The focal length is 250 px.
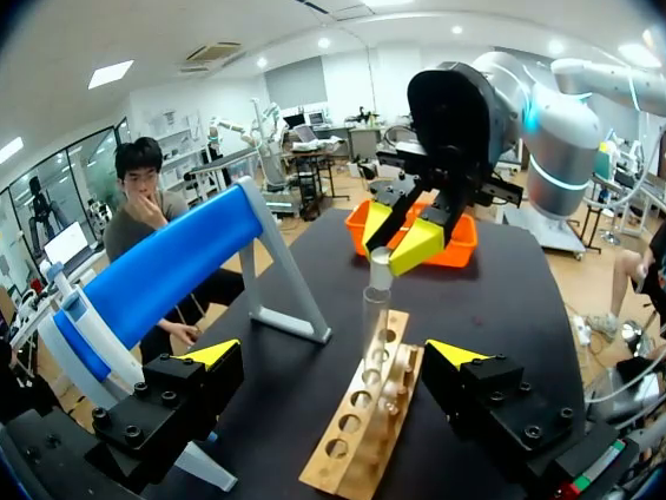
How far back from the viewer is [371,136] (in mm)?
3626

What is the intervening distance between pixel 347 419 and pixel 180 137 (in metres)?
5.091

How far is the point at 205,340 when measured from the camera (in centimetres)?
41.7

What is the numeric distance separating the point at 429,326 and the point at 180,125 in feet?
16.719

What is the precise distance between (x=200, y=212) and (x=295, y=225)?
2358 millimetres

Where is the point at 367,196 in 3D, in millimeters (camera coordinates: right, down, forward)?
(430, -673, 3077)

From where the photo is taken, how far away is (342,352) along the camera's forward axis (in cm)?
37.4

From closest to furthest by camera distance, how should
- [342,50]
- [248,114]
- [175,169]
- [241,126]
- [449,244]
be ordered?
[449,244] → [241,126] → [175,169] → [342,50] → [248,114]

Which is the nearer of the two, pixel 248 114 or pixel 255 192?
pixel 255 192

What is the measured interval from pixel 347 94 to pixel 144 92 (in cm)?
413.9

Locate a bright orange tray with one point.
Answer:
(466,241)

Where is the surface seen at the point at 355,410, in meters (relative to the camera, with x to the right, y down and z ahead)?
(0.023, 0.161, 0.213)

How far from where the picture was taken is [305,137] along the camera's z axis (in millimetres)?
2466

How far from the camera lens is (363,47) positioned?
12.957ft

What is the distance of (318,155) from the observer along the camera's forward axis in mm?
2244

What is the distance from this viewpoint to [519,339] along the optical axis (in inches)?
12.55

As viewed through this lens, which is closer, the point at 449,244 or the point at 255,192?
the point at 255,192

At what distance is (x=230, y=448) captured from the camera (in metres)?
0.239
